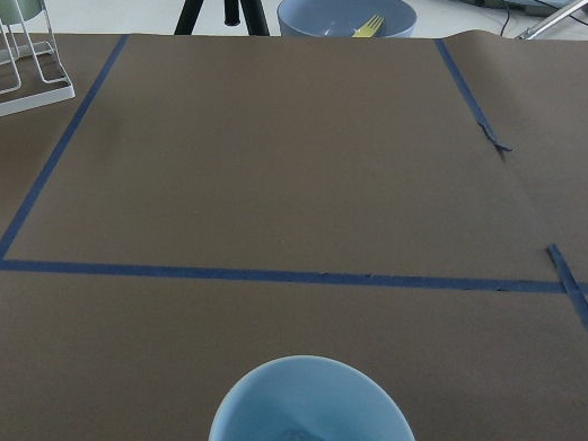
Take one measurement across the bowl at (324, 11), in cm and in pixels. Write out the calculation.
True size ≈ 19.7 cm
Edge pixels: (277, 12), (414, 12)
Size in pixels = 414 − 277 = 137 px
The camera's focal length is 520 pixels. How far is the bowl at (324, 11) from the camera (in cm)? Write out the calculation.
Depth = focal length × true size ÷ size in pixels = 520 × 19.7 ÷ 137 = 74.8 cm
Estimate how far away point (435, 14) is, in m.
0.975
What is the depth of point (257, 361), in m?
0.314
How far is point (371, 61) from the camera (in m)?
0.612
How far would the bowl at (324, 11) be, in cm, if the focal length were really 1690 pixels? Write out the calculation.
Depth = focal length × true size ÷ size in pixels = 1690 × 19.7 ÷ 137 = 243.0 cm
